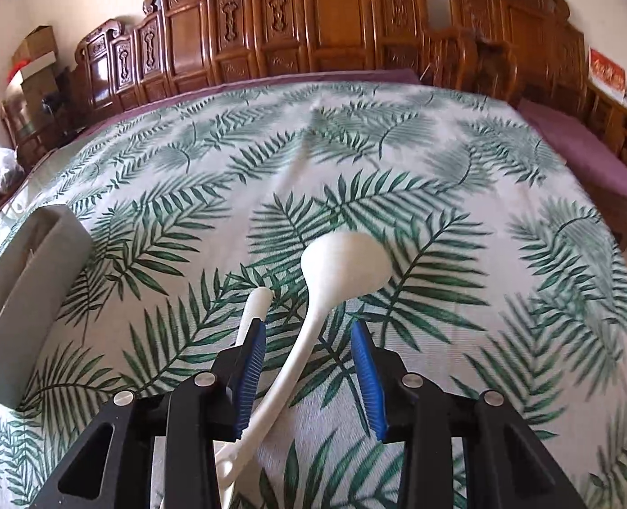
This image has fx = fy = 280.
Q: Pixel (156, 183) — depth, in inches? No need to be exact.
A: It's roughly 11 in from the lens.
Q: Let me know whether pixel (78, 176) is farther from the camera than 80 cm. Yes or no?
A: no
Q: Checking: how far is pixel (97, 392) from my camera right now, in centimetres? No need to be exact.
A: The camera is 13 cm from pixel (97, 392).
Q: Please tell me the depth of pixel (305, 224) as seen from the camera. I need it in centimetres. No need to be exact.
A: Looks like 20 cm.
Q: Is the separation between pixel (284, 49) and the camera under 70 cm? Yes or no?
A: no
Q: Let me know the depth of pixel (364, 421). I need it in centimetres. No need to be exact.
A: 11 cm or so.
